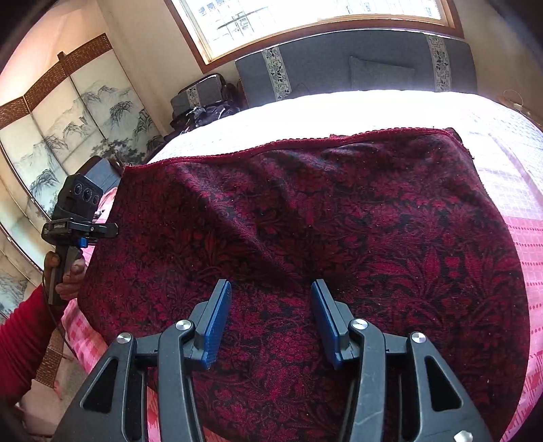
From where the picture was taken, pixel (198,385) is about 105 mm away.
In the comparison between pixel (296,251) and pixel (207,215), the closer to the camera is pixel (296,251).
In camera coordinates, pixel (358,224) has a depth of 118 mm.
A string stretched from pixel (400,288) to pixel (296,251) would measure 66 mm.
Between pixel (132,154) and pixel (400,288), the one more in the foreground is pixel (400,288).
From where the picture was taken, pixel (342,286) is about 106 mm away.
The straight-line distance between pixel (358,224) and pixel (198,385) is 147 mm.
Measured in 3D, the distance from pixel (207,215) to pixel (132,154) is 2029 mm.
